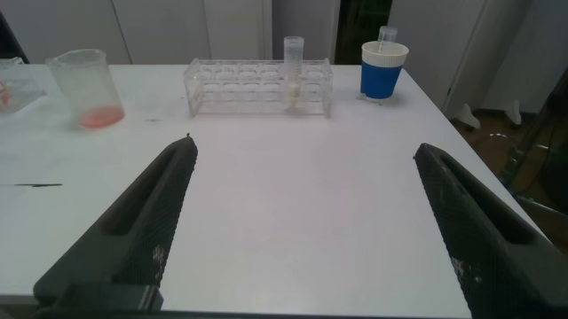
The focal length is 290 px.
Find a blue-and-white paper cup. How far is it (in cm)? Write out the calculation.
Position in the image: (383, 63)
Edge pixels: (383, 98), (385, 42)
Size in pixels = sqrt((385 - 383)^2 + (98 - 42)^2) = 56 px
Actual size ≈ 9.6 cm
Depth = focal length * actual size / size in pixels = 290 * 9.6 / 56 = 49.7 cm
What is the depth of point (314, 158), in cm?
39.8
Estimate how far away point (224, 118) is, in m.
0.483
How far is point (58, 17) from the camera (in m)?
1.223
